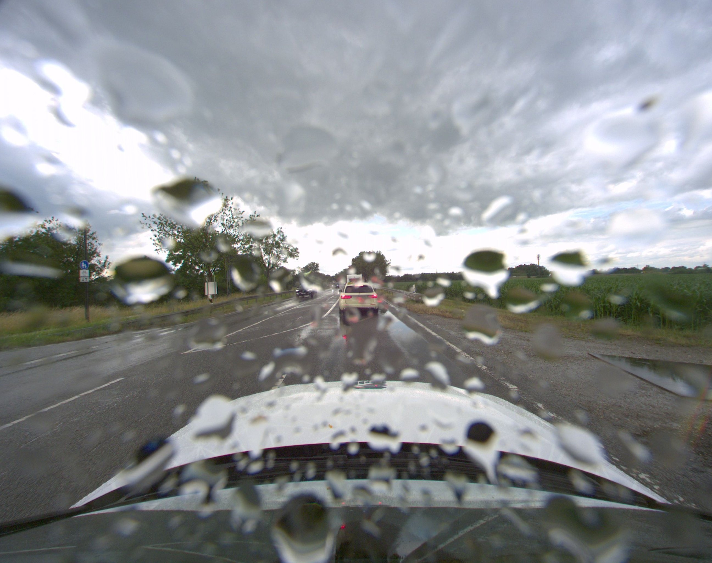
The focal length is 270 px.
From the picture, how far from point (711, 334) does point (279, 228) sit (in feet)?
148

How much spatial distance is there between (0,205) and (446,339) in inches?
1590

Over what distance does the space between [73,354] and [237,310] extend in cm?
1038

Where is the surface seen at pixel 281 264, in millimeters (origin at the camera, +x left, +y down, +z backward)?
(12653, -2461, -42525)

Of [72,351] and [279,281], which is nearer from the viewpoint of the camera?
[72,351]

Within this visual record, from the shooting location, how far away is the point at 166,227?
26671 millimetres

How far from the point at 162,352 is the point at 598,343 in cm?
1128

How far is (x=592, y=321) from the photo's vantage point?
10.6 m

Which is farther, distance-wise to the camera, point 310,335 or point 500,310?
point 500,310

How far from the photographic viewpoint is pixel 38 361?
6.21 metres

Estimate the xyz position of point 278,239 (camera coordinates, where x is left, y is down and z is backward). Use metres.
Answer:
(13.34, -6.50, -43.32)

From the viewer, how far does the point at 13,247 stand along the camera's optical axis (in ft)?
82.7

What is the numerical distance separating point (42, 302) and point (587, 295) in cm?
4388

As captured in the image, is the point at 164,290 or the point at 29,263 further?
the point at 164,290

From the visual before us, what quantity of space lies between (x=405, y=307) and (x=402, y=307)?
52 cm

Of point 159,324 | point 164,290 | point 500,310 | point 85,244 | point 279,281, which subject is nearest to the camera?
point 159,324

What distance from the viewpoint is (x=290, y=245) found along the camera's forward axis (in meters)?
41.4

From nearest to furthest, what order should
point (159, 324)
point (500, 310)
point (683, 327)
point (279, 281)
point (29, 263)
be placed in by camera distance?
point (683, 327) → point (159, 324) → point (500, 310) → point (29, 263) → point (279, 281)

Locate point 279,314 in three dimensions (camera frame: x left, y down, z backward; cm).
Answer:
(402, 170, -1318)

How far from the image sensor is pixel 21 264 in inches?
985

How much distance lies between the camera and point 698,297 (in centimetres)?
873

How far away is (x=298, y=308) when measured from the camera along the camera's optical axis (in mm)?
16132

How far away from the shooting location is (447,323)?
9.14m
